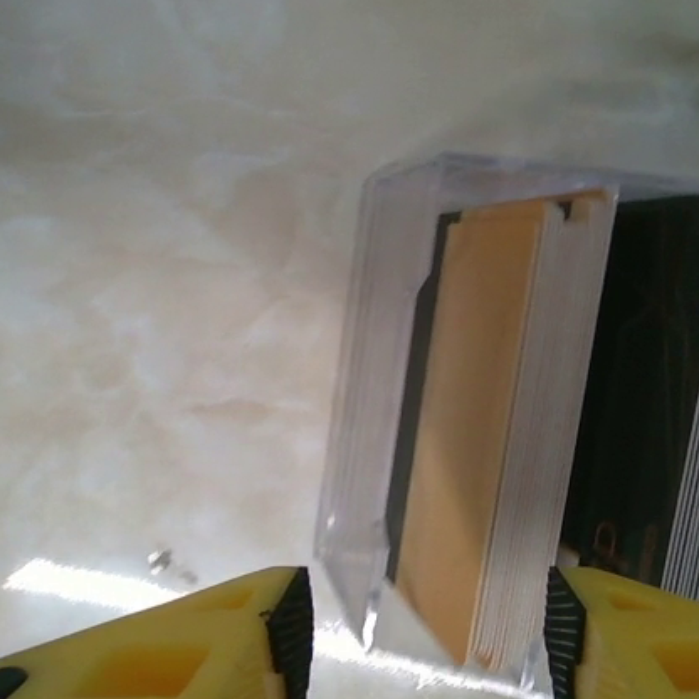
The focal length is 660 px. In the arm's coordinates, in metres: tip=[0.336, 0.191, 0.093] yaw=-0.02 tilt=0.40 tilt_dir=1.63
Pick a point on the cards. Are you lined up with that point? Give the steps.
Cards: at (503, 427)
Where the gripper would land: (435, 514)
Offset right in the picture: about 0.013 m
Offset up in the picture: about 0.020 m
Picture right, in the arm's axes = (cos(yaw), sin(yaw)) = (cos(-0.02), sin(-0.02)) = (1.000, -0.020)
Picture up, in the arm's axes = (-sin(yaw), cos(yaw)) = (0.020, 1.000)
Move = offset right * picture right + offset up * picture up = 0.013 * (1.000, -0.020) + 0.020 * (0.020, 1.000) = (0.013, 0.020) m
Goal = tip + move = (0.336, 0.191) + (0.013, 0.020) = (0.349, 0.211) m
Distance to move = sqrt(0.013^2 + 0.020^2) = 0.024 m
Lined up (within 0.02 m)? 0.024 >= 0.02, so no
